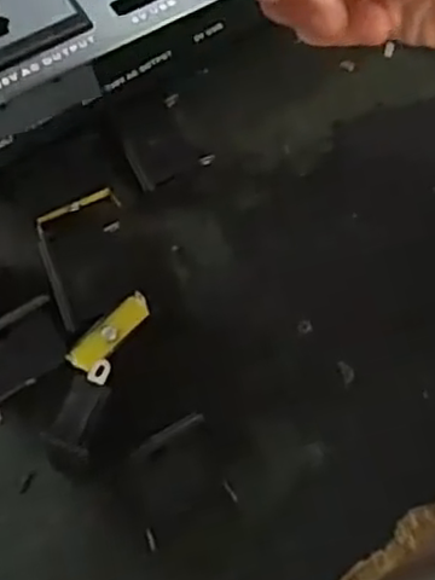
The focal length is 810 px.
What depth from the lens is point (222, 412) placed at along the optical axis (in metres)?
0.277

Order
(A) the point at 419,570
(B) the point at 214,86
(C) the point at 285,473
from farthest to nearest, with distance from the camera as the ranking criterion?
(A) the point at 419,570 > (B) the point at 214,86 > (C) the point at 285,473

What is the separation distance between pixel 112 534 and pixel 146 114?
0.143 m

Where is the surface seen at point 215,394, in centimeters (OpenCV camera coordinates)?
(0.0, 3.4, 27.9)

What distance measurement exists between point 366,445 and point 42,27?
0.558ft

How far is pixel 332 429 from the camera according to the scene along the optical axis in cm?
27.6

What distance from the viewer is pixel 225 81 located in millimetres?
300

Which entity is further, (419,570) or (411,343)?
(419,570)

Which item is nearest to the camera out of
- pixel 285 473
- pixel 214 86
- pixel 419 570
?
pixel 285 473

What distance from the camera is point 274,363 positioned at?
0.283 meters

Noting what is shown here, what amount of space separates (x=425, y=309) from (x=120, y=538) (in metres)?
0.126

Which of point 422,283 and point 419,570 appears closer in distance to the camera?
point 422,283

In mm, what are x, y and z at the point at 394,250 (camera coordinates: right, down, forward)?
(64, -14, 291)

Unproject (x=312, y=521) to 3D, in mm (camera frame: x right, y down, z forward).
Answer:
(30, 72, 269)

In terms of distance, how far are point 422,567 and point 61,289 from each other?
202 millimetres

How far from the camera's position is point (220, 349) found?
0.283m

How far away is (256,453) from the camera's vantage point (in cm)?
27.3

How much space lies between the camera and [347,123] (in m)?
0.301

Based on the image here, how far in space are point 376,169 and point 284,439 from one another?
0.103 metres

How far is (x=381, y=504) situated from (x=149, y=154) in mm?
143

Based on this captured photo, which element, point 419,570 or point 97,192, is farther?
point 419,570

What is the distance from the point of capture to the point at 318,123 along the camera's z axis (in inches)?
11.86

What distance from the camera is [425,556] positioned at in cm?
36.4
